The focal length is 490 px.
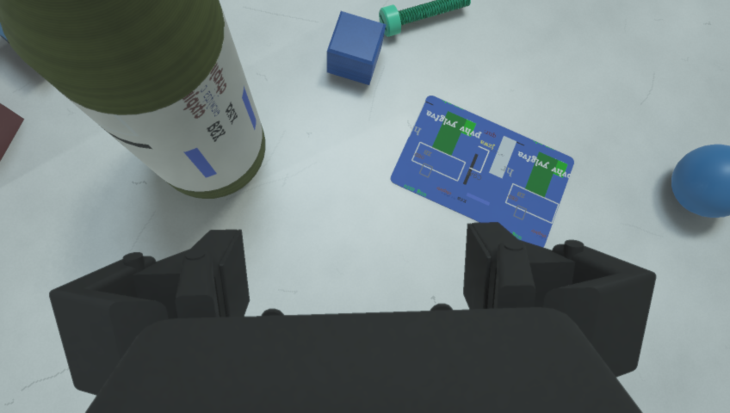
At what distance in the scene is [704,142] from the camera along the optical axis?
0.891ft

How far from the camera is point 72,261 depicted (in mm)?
233

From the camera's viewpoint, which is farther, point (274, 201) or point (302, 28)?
point (302, 28)

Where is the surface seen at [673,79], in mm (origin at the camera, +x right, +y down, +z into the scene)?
(175, -72, 279)

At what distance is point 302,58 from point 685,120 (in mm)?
214

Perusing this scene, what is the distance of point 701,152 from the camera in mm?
241

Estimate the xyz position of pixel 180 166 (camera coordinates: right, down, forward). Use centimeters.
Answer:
(-7.2, -1.6, 19.3)

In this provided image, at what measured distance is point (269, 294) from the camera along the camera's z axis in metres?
0.236

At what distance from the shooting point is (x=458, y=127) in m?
0.262

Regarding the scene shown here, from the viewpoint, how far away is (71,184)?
24.1 centimetres

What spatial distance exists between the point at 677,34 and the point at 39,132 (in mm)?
352

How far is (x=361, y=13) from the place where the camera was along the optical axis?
0.898 ft

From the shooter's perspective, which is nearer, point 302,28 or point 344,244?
point 344,244

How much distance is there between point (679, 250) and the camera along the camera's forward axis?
25.7 centimetres

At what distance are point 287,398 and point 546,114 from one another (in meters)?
0.238

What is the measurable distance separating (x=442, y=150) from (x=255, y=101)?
3.97 inches

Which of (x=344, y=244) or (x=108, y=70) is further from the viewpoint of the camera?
(x=344, y=244)
